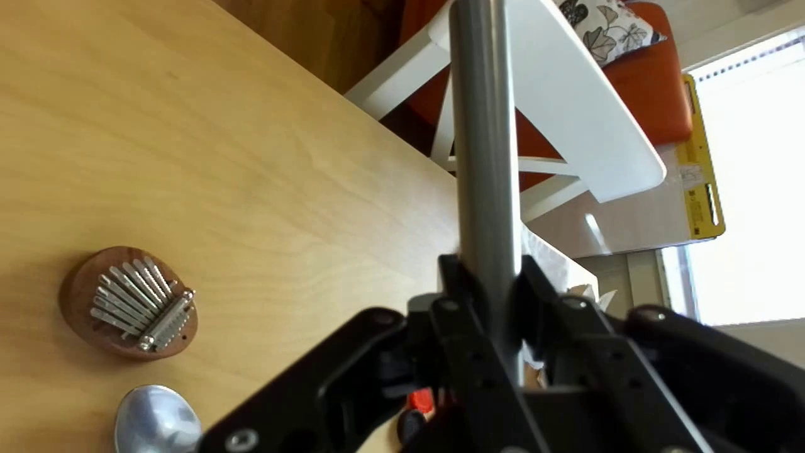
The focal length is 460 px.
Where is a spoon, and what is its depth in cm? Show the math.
Location: (158, 425)
Edges: (116, 419), (198, 419)
Size in the image = 198 - 116 = 82 px
Real size ≈ 4.1 cm
Distance from the camera = focal length · real size / size in the image = 460 · 4.1 / 82 = 23.0 cm
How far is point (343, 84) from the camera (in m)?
1.564
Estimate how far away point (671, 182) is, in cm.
184.8
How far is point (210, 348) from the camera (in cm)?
28.1
